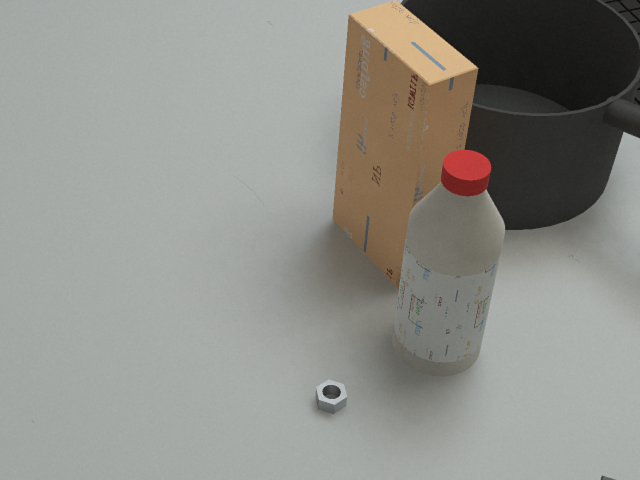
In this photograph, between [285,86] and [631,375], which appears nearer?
[631,375]

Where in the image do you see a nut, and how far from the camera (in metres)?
[332,390], 0.825 metres

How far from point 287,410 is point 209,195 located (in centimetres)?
22.7

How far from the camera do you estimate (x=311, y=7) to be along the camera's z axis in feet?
3.885

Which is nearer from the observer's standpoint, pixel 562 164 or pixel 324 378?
pixel 324 378

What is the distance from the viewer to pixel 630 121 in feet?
2.907

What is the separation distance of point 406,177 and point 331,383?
0.494 ft

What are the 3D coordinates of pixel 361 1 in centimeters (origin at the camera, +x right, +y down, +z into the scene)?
(4.1, -23.5, 119.7)

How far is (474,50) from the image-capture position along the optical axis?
107.3cm

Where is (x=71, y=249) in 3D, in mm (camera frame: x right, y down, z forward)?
(-188, 7, 919)

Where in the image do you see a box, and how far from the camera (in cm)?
(395, 126), 82.8 cm

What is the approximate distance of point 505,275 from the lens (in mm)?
923

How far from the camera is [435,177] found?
839mm

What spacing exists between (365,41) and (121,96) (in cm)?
31.5

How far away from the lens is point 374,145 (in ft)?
2.827

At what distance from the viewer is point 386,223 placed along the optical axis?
886mm

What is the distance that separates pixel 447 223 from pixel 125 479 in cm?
26.0

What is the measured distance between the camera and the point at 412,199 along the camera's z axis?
842 mm

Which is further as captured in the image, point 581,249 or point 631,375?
point 581,249
